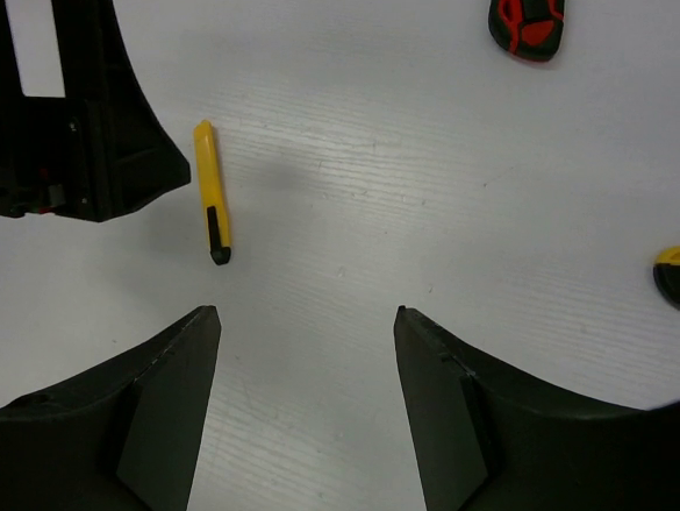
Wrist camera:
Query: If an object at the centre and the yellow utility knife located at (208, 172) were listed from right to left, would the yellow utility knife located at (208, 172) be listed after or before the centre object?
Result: after
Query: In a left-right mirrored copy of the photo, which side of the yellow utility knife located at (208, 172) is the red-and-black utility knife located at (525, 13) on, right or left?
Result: left
